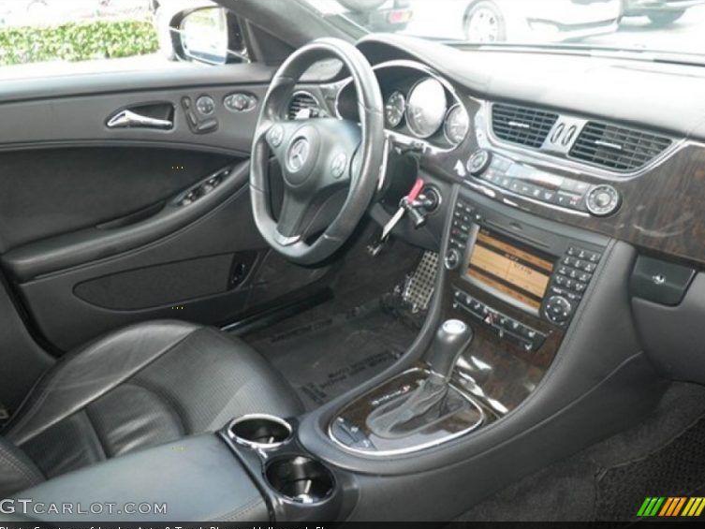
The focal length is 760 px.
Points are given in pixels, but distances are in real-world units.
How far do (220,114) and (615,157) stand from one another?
117 cm

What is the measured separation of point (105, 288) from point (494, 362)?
1.09 meters

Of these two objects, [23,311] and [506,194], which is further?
[23,311]

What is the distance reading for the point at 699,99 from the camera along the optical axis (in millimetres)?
1287

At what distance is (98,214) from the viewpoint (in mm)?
2090

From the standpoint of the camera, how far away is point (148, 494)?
112 cm

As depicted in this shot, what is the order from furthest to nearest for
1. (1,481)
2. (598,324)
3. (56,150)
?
(56,150) > (598,324) > (1,481)

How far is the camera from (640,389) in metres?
1.63

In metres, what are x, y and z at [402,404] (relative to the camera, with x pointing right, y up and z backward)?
(0.10, -0.29, -1.55)

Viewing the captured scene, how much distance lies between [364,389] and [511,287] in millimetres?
372

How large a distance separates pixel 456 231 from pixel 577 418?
0.47 meters

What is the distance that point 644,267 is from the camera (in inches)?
53.8

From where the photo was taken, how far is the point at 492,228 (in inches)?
62.2

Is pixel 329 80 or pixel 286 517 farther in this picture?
pixel 329 80

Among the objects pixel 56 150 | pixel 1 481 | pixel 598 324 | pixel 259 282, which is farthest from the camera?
pixel 259 282

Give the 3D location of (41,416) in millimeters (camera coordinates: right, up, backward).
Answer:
(-655, -320, -1605)

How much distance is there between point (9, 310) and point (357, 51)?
1099 mm

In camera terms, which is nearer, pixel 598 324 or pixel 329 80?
pixel 598 324

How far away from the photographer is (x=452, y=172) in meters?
1.69

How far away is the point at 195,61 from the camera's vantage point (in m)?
2.27

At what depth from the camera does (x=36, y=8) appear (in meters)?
2.03

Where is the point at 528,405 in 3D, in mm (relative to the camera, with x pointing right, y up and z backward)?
(351, -282, -1511)

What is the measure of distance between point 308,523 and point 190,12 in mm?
1625
